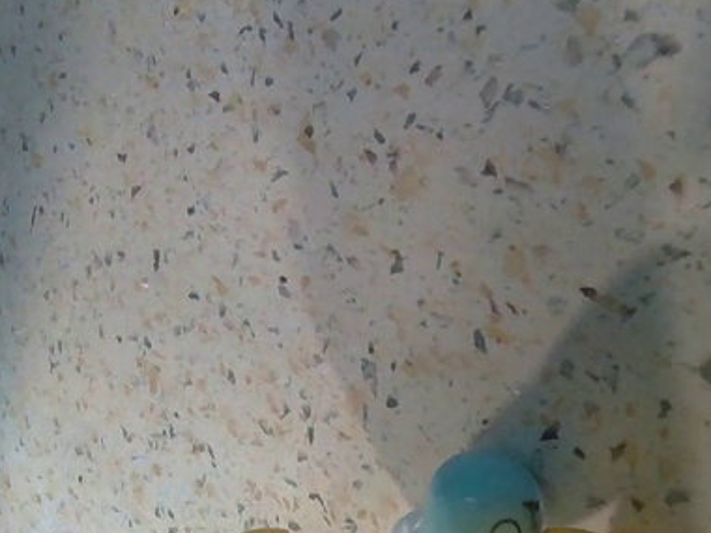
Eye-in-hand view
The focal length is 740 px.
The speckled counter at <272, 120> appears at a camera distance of 0.121 m.
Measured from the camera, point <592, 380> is 0.089 m away.
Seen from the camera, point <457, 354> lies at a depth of 0.101 m.
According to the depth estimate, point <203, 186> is 0.134 m from the camera.
